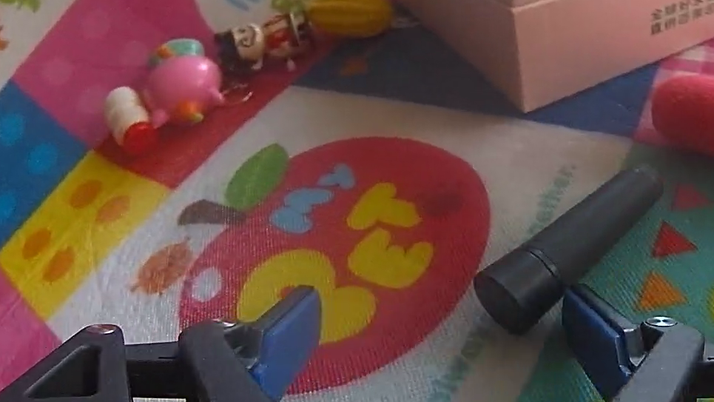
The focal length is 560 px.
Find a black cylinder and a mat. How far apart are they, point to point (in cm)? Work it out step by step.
Black cylinder: pixel (567, 249), depth: about 16.0 cm
Mat: pixel (66, 191), depth: about 28.1 cm
Gap across the image: about 26.3 cm
Depth gap = 28.1 - 16.0 = 12.1 cm
Total distance = sqrt(gap across the image^2 + depth gap^2) = sqrt(26.3^2 + 12.1^2) = 28.9 cm
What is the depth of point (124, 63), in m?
0.335
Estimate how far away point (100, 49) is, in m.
0.332
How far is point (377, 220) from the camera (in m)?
0.216
